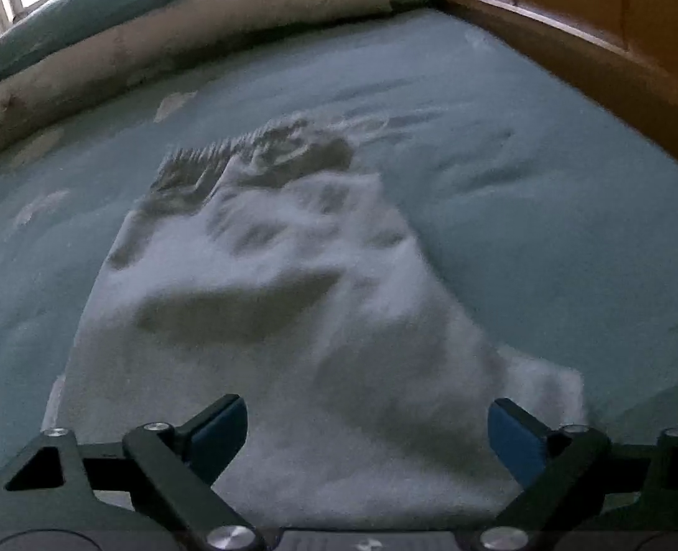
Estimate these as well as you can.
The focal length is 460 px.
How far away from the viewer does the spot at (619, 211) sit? It's 256 mm away.
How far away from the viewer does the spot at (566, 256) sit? It's 241 mm away.
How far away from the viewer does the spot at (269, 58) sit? It's 721 mm away.
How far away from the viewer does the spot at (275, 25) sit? It's 834 mm away.
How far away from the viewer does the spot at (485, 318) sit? It's 224 mm away.
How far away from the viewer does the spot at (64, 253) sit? It's 385 mm away.
